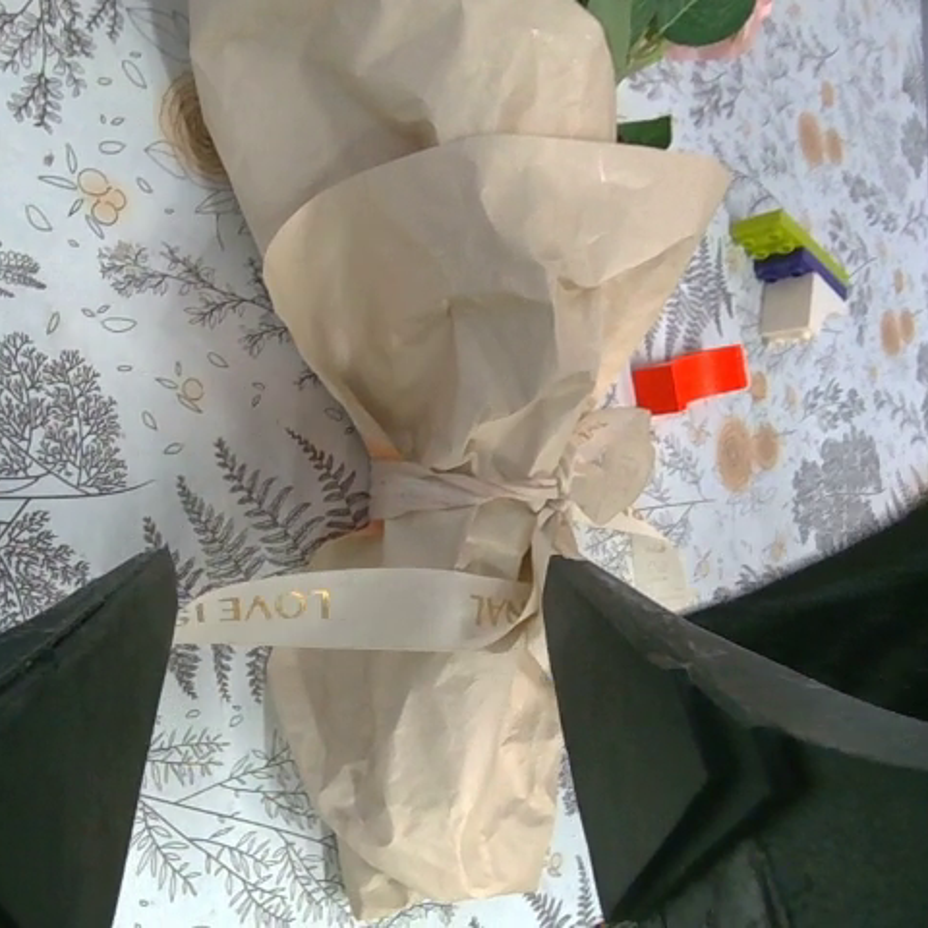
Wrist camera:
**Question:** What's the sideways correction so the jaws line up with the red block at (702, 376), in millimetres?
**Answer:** 183 mm right

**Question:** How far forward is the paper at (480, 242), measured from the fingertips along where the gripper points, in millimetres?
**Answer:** 130 mm

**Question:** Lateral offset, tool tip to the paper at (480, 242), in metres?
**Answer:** 0.034 m right

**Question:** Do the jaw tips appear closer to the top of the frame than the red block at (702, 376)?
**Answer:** no

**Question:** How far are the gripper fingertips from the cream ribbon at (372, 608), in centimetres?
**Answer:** 11.0 cm

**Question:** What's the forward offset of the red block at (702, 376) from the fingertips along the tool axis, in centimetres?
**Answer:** 25.2 cm

